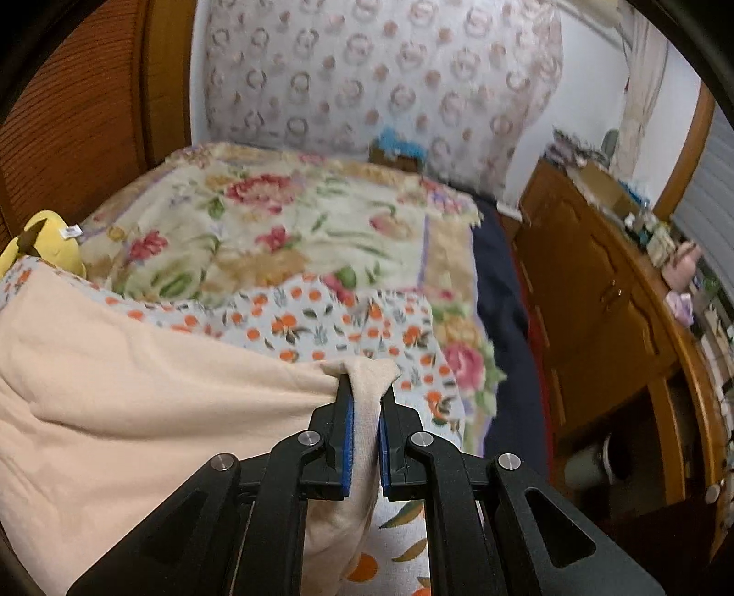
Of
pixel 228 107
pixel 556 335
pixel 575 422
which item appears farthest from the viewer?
pixel 228 107

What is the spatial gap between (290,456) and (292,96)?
1.954 metres

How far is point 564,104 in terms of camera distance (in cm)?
111.4

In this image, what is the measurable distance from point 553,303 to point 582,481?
86.4 centimetres

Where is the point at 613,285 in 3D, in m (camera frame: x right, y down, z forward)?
(0.991, -0.106, 0.840)

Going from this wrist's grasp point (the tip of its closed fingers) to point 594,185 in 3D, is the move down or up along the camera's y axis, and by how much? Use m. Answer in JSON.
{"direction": "up", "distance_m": 0.698}

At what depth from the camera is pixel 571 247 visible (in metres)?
1.135

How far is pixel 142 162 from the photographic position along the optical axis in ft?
2.568

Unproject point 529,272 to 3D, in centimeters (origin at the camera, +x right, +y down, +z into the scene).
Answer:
(94.2, -22.8, 146.9)

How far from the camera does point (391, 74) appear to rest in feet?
4.086

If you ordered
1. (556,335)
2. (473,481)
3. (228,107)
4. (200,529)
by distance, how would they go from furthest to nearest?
1. (228,107)
2. (556,335)
3. (473,481)
4. (200,529)

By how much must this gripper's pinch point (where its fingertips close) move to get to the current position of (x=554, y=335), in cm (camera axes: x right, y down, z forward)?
(88.8, 7.4, 102.8)

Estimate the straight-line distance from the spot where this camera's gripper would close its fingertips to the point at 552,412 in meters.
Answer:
1.291

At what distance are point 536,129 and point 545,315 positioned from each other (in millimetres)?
1152

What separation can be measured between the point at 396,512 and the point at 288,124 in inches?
77.99

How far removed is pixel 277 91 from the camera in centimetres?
136.9

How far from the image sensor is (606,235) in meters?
0.907

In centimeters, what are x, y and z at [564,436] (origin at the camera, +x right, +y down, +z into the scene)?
(82.5, 51.6, 91.7)

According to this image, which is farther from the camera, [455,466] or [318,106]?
[318,106]

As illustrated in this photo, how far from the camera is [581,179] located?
3.735 feet

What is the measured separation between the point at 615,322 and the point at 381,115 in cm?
161.7

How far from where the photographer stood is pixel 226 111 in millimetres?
1464

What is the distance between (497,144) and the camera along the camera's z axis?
4.699 ft

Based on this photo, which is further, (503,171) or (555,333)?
(503,171)

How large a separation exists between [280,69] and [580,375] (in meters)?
2.260

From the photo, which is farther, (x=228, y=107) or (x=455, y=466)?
(x=228, y=107)

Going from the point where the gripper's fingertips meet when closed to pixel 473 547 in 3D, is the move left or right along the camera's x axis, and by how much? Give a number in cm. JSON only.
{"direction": "right", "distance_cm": 2.0}
